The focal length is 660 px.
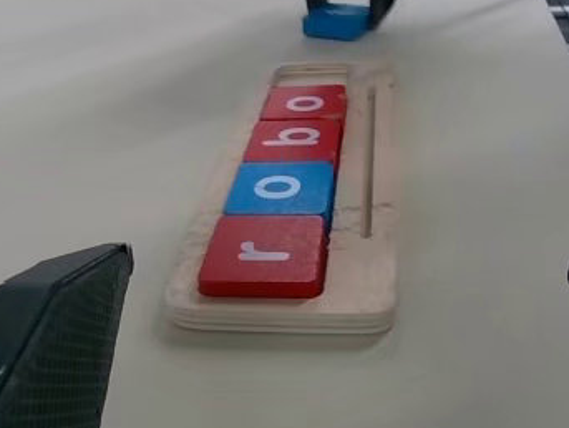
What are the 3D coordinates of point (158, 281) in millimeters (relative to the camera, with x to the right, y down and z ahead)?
(-37, 20, 192)

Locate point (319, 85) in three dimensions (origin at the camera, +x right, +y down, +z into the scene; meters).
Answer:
(0.015, -0.053, 0.272)

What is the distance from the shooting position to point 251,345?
0.166 m

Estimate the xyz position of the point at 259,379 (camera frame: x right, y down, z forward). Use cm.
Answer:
(-0.6, 4.0, 15.6)

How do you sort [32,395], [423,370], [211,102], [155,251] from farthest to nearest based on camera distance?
[211,102], [155,251], [423,370], [32,395]

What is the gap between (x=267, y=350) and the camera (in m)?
0.163

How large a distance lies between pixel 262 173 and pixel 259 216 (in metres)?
0.026

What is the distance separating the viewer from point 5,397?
2.44 inches

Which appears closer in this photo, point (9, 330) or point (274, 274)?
point (9, 330)

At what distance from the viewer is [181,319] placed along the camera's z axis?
0.171 m

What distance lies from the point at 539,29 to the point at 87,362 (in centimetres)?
32.2

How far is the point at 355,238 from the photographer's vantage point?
18.7cm

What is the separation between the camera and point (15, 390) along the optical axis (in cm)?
6.3

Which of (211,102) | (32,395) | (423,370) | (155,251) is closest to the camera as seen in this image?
(32,395)

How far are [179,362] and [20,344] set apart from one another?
0.100 m

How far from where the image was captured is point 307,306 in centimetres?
16.5

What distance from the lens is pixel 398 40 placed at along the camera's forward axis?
1.103 ft

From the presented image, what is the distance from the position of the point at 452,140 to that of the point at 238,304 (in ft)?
0.387

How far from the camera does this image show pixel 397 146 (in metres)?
0.244

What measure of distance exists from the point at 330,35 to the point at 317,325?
218mm

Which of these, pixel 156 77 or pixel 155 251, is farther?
pixel 156 77

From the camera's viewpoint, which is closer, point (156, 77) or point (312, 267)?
point (312, 267)

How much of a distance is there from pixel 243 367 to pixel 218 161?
0.094 m
